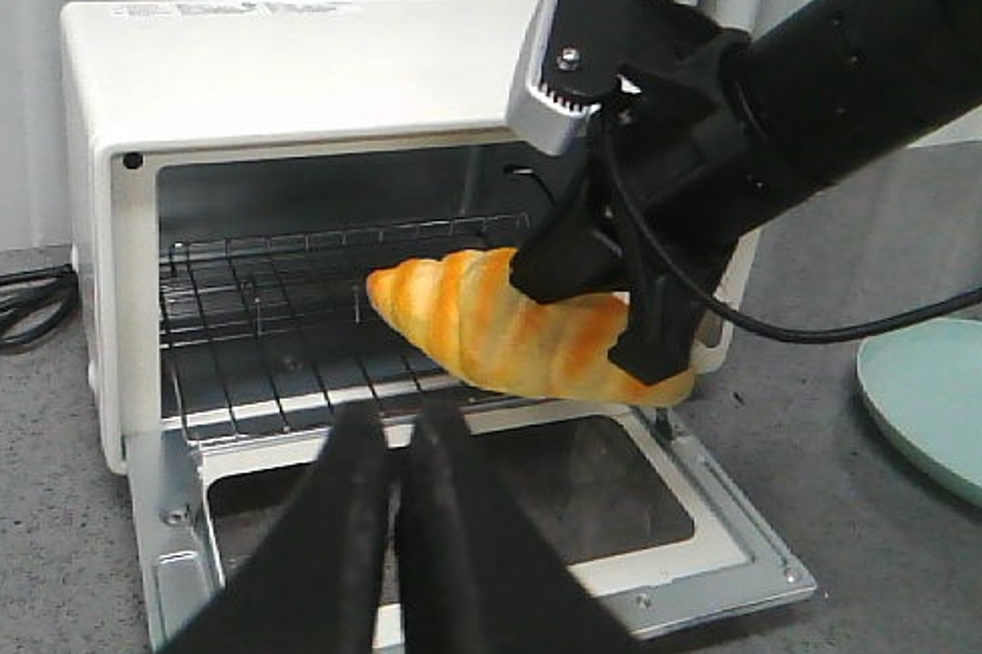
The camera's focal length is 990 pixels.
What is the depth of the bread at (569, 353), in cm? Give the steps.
Real span ≈ 14.4 cm
Endpoints: (389, 270), (676, 402)
Apparent span = √((676 - 389)² + (402 - 270)²) = 316 px
Distance = focal length × real span / apparent span = 990 × 14.4 / 316 = 45.1 cm
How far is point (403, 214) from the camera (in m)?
0.67
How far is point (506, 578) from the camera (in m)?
0.08
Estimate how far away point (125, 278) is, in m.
0.44
